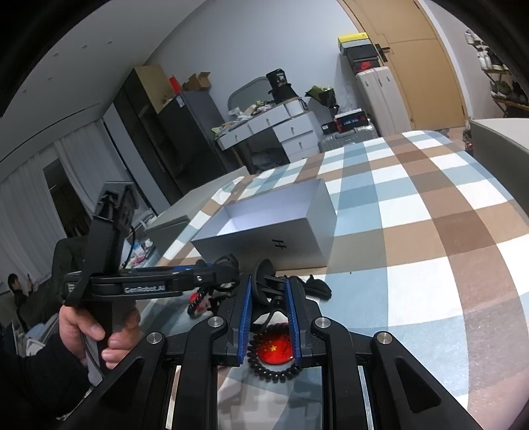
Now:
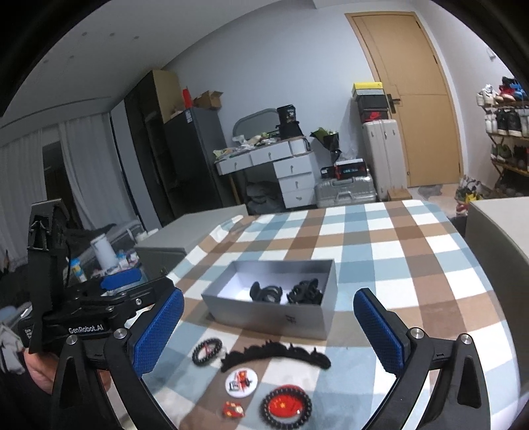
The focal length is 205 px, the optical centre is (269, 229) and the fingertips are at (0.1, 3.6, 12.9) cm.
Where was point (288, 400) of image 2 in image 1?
[279, 341]
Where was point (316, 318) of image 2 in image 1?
[305, 234]
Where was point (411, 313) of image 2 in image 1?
[424, 227]
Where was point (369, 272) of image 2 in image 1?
[371, 195]
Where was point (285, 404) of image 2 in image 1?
[276, 346]
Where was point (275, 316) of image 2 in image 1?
[264, 245]
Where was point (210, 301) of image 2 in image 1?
[200, 246]
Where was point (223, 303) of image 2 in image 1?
[211, 242]
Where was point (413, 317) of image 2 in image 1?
[426, 230]
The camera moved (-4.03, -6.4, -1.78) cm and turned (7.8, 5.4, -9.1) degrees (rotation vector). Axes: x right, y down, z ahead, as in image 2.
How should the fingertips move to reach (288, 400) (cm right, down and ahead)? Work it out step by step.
Same point in image 1: (279, 341)
Lens distortion: too large to triangulate
Depth ≈ 15.6 cm
Right of the camera ≈ 1.9 cm
Down from the camera ≈ 17.6 cm
Offset = (right, down, depth) - fingertips = (1.9, 17.6, 15.6) - (0.1, 3.6, 12.9) = (1.8, 14.0, 2.7) cm
Would the fingertips close on that exact spot? no
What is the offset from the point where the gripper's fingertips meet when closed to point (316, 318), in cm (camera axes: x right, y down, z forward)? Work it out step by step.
Same point in image 1: (305, 234)
Lens distortion: too large to triangulate
Depth ≈ 21.3 cm
Right of the camera ≈ 5.4 cm
Down from the camera ≈ 10.0 cm
Offset = (right, down, depth) - fingertips = (5.4, 10.0, 21.3) - (0.1, 3.6, 12.9) = (5.3, 6.4, 8.4) cm
Would the fingertips close on that exact spot? no
